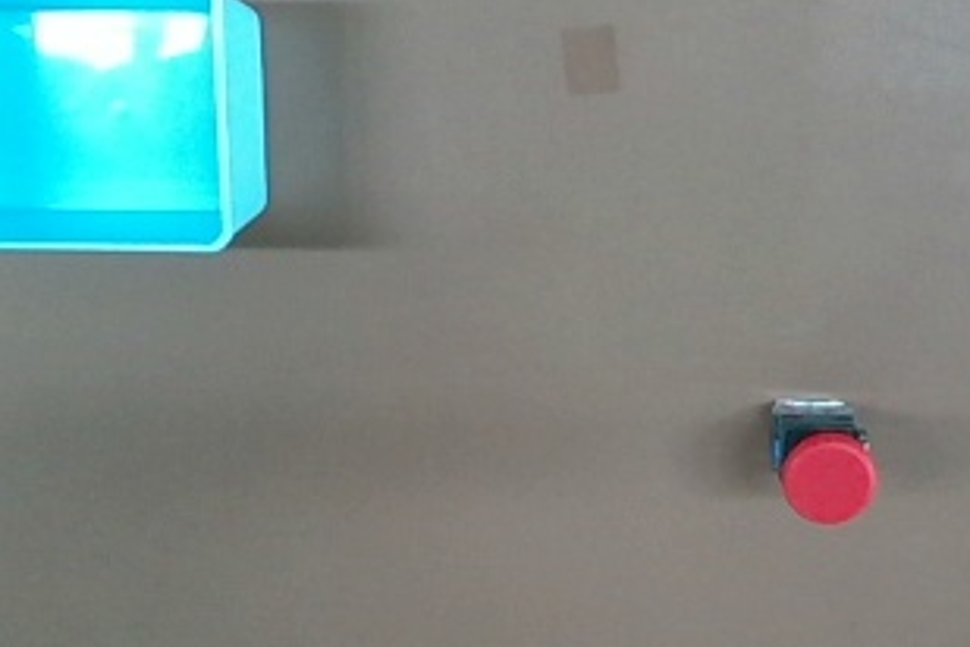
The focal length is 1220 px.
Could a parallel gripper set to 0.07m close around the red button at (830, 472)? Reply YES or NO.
YES
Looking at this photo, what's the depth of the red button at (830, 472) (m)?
I'd estimate 0.515m.
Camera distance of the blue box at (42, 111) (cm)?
It's 55.2cm away.
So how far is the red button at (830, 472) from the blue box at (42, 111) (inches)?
Close to 15.3in.
